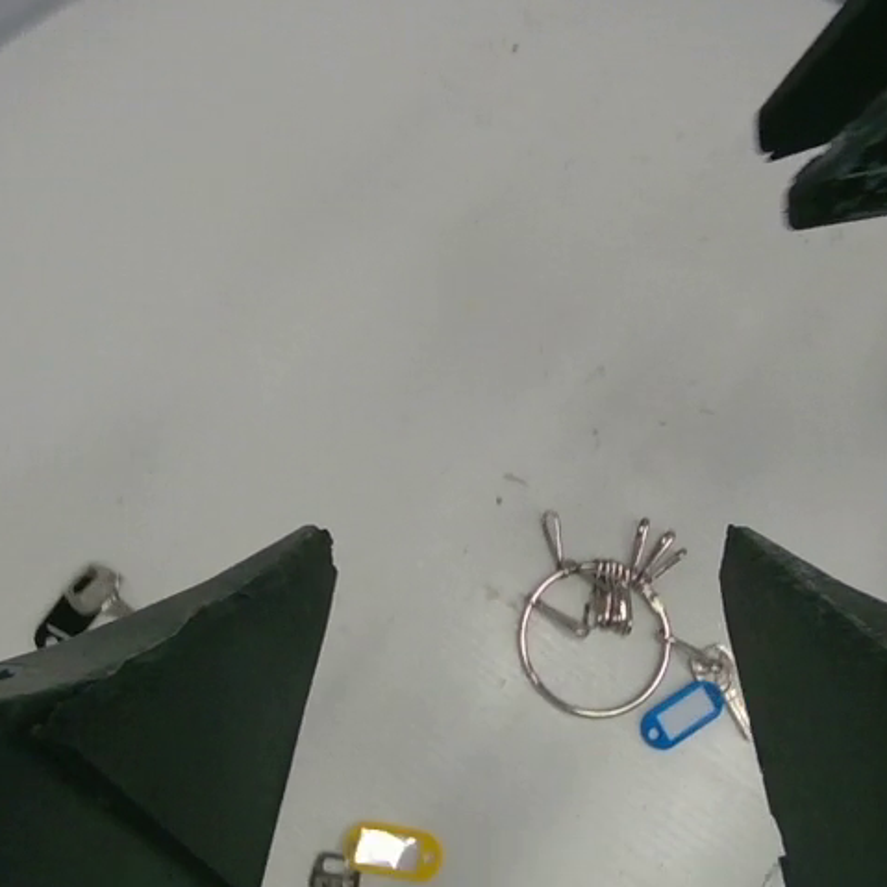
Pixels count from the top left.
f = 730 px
[request] If someone pokes the left side of the yellow-tagged key at (x=386, y=850) from the camera's perspective, does it slide closer or farther with respect to the blue key at (x=682, y=713)?
(A) closer
(B) farther
[reply] A
[request] If you pull the blue key at (x=682, y=713) toward the centre of the photo, on which side of it are you, right or left?
(A) right
(B) left
[reply] B
[request] To drag a selection box from the center of the yellow-tagged key at (x=386, y=850) to the center of the blue key at (x=682, y=713) in top-origin pixel coordinates, would the y displacement be positive or negative?
(A) negative
(B) positive
[reply] A
[request] If a plan requires the yellow-tagged key at (x=386, y=850) to be right of the gripper in the camera view, is that requirement met?
(A) no
(B) yes
[reply] A
